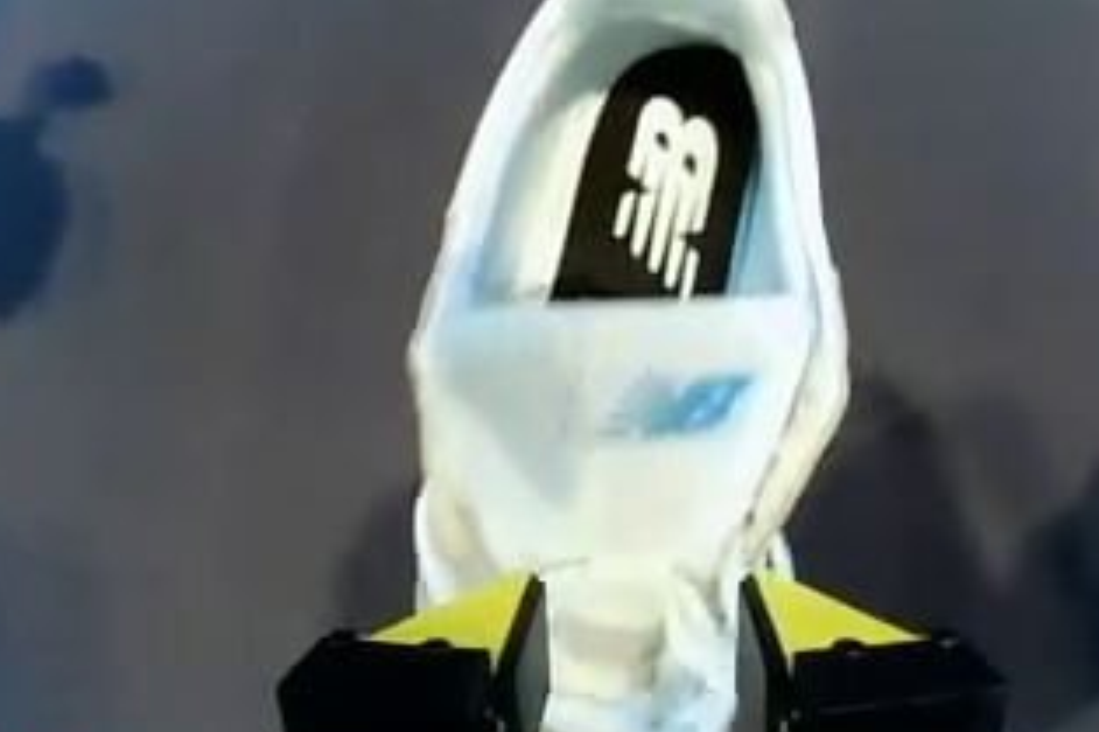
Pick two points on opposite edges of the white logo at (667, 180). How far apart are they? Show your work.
Real size ~ 4.6 cm
Endpoints: (652, 268), (680, 113)
Size in pixels = sqrt((680 - 652)**2 + (268 - 113)**2) = 158 px
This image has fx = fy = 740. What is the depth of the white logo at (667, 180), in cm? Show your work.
Distance from the camera = focal length * real size / size in pixels = 740 * 4.6 / 158 = 21.5 cm
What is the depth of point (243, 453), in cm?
24.6
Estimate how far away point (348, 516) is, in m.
0.244
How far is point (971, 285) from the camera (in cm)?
26.1
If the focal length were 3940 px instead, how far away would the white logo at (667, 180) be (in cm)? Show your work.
Distance from the camera = focal length * real size / size in pixels = 3940 * 4.6 / 158 = 114.7 cm
